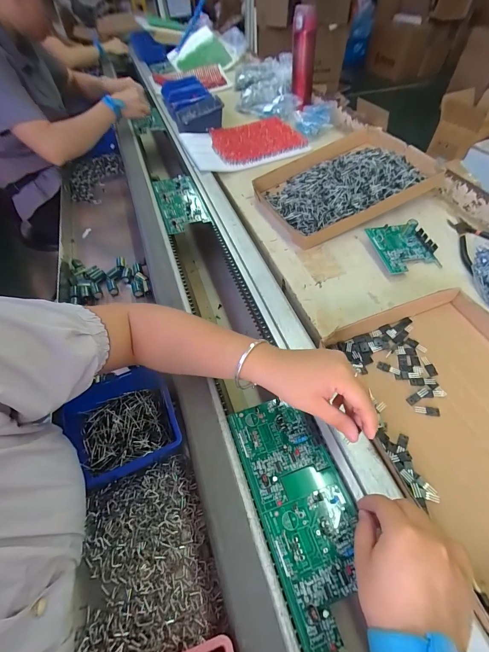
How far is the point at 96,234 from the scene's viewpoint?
1049 mm

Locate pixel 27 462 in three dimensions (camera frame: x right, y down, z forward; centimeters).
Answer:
(-17.3, 10.9, 24.0)

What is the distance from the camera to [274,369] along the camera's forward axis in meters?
0.30

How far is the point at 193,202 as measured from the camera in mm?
706

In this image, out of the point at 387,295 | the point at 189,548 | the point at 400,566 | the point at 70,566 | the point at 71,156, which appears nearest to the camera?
the point at 400,566

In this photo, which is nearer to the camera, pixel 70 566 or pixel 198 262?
pixel 70 566

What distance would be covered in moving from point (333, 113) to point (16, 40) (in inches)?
34.96

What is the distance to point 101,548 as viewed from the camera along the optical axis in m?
0.33

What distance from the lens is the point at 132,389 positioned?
16.06 inches

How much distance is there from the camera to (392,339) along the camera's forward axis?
1.397ft

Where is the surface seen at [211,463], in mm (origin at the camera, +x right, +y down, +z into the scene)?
(-36, 151, 329)

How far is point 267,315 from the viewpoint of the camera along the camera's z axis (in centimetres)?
46.6

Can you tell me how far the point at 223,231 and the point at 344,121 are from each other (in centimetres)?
60.3

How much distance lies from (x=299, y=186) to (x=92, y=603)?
29.38 inches

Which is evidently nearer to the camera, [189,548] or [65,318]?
[65,318]

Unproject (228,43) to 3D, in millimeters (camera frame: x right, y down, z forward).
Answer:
(-100, -1763, 1871)

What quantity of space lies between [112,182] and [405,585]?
1101 mm

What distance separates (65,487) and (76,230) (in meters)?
0.97

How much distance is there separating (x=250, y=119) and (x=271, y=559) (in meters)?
1.25

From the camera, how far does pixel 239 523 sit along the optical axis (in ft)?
0.96

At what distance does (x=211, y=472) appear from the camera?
0.32m

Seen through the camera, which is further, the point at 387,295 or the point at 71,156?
the point at 71,156

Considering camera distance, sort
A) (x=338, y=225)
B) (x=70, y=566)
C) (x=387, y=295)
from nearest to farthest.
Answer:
(x=70, y=566)
(x=387, y=295)
(x=338, y=225)
